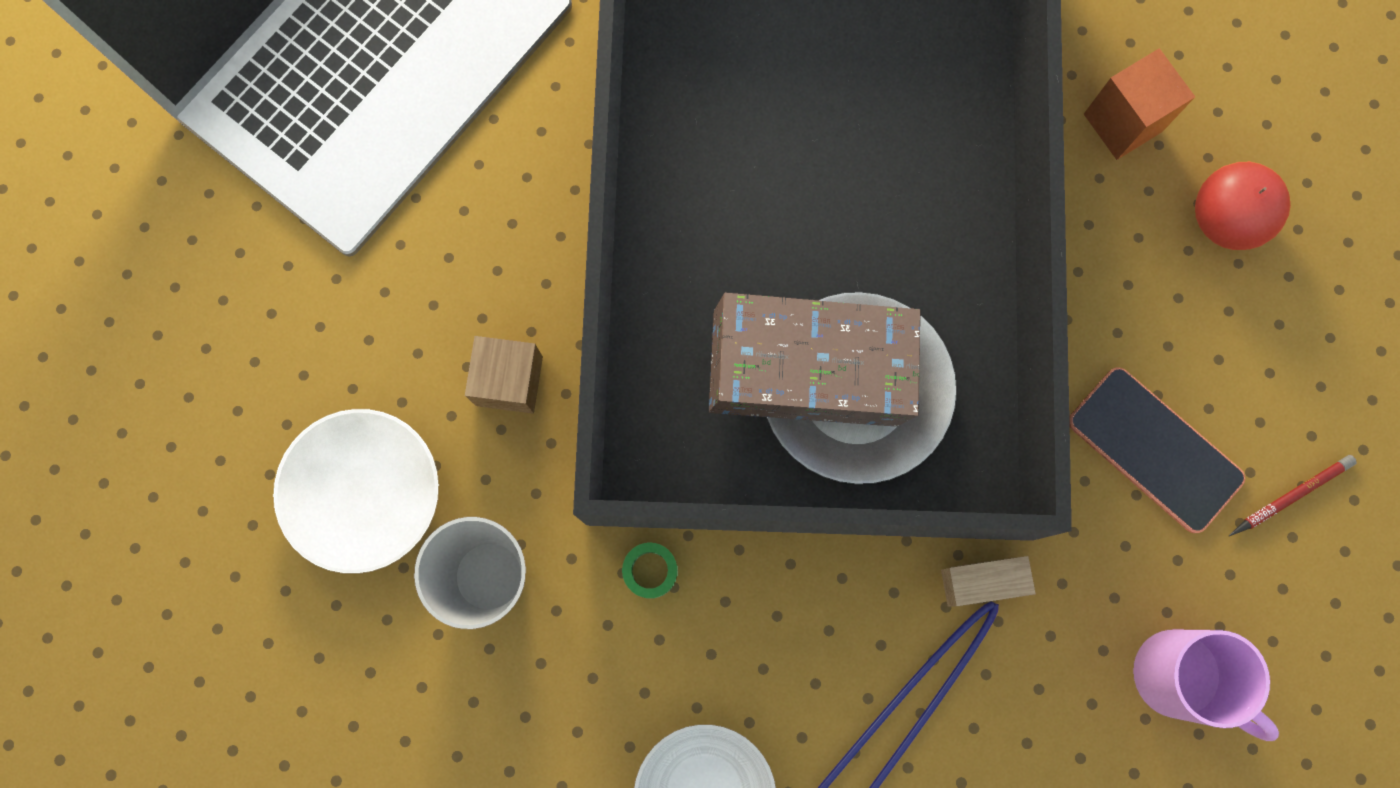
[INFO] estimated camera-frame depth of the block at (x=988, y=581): 106.2 cm
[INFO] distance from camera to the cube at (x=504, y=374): 108.1 cm
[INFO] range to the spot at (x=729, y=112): 117.9 cm
